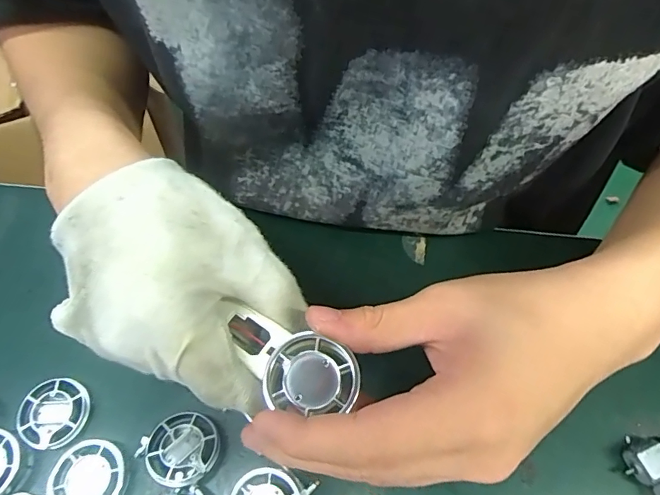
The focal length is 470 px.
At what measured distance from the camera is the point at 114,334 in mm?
177

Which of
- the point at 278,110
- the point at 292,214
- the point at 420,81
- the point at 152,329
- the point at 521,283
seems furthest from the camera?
the point at 292,214

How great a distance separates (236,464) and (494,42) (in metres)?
0.249

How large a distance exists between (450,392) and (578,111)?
0.153m

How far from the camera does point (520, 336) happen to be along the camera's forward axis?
6.69 inches

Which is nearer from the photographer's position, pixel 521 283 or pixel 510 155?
pixel 521 283

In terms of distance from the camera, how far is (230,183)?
12.58 inches

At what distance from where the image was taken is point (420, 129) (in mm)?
244

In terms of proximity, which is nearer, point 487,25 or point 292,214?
point 487,25

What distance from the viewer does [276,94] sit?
0.236m

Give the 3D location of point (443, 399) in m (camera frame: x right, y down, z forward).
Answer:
(0.038, 0.051, 0.157)

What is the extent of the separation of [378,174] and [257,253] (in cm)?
10.4

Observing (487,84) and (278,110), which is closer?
(487,84)

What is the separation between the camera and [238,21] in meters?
0.202

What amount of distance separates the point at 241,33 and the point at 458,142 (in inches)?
4.55

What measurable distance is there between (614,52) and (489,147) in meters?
0.064

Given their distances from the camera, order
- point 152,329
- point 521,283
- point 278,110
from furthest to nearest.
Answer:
1. point 278,110
2. point 521,283
3. point 152,329

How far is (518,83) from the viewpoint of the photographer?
8.23 inches

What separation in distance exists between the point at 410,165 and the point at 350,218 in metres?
0.062

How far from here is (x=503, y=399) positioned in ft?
0.516

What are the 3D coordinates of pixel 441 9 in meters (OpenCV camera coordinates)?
(0.044, -0.094, 0.187)

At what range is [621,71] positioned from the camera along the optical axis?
0.679ft

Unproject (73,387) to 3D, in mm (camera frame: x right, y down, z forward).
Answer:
(-155, 85, 276)
